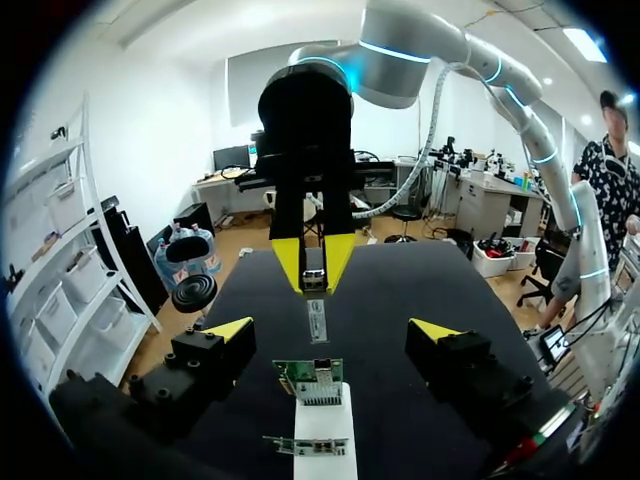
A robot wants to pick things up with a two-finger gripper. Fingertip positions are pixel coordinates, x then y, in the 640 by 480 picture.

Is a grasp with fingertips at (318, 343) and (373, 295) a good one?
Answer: No

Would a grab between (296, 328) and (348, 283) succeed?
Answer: Yes

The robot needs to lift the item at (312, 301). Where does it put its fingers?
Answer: [[281, 300], [357, 312]]

